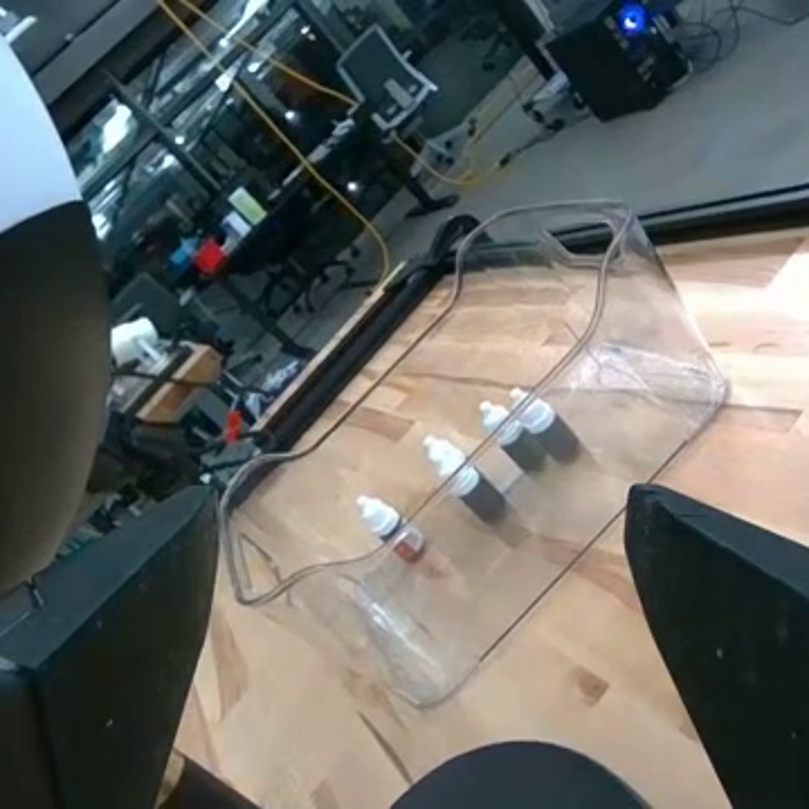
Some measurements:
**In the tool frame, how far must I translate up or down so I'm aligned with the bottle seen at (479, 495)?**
It's 5.7 in down.

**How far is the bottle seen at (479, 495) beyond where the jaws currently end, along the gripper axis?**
Roughly 11.3 in.

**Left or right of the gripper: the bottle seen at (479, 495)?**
Right, that's it.

